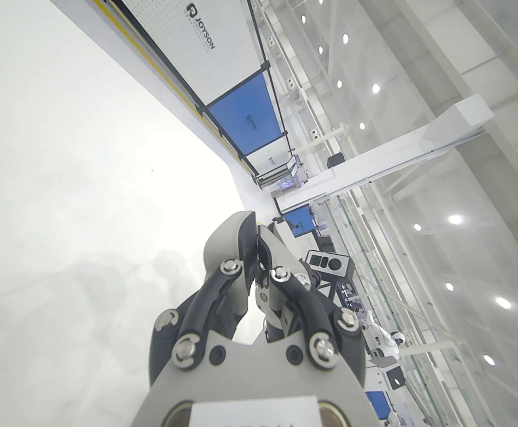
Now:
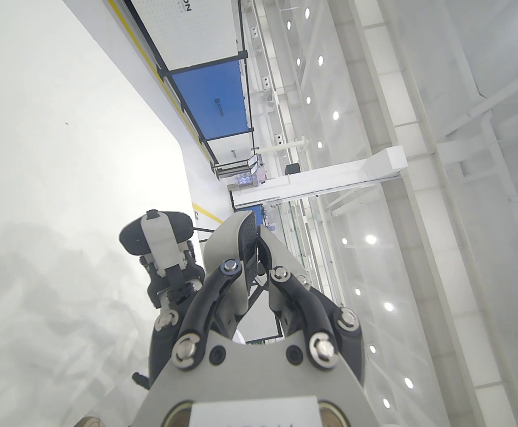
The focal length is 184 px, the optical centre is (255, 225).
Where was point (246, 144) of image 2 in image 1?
[282, 148]
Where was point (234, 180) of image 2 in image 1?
[276, 187]
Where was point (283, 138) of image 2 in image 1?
[318, 132]
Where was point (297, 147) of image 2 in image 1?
[336, 136]
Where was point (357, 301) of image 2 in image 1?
[452, 298]
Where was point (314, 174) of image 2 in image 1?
[362, 159]
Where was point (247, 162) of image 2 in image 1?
[286, 166]
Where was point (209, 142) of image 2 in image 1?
[248, 157]
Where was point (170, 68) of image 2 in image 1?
[206, 103]
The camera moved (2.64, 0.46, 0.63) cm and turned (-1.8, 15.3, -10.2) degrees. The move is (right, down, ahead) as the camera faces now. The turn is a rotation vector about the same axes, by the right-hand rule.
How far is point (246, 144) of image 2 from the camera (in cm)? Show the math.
Match in image 1: (282, 148)
Lens distortion: small
Corrected for the turn = (282, 148) rotated by (1.8, -15.3, 10.2) degrees = (247, 144)
Disparity in x = 247 - 246 = 1 px, too small to triangulate
Estimated depth ≈ 311.5 cm
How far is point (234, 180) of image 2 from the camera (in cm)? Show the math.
Match in image 1: (276, 187)
Lens distortion: small
Corrected for the turn = (276, 187) rotated by (1.8, -15.3, 10.2) degrees = (234, 181)
Disparity in y = 181 - 180 = 1 px, too small to triangulate
Estimated depth ≈ 408.0 cm
